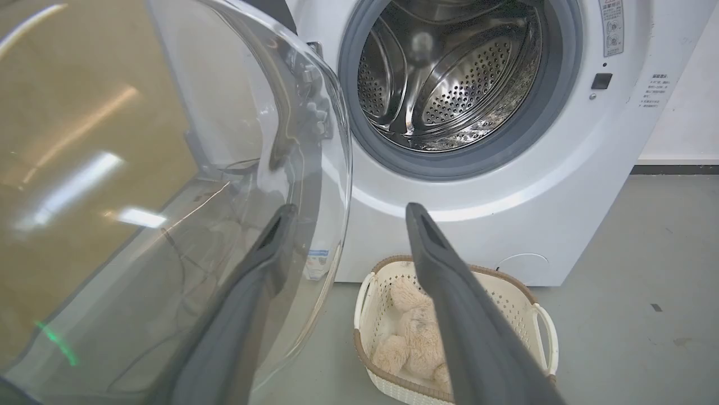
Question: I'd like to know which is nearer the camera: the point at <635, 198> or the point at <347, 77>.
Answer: The point at <347, 77>.

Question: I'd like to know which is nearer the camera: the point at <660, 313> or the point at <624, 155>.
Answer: The point at <624, 155>.

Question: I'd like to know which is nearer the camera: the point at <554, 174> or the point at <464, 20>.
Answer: The point at <554, 174>.

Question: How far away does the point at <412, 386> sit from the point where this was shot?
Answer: Roughly 36.9 centimetres.

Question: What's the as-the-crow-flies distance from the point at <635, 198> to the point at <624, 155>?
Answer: Roughly 69.6 centimetres.

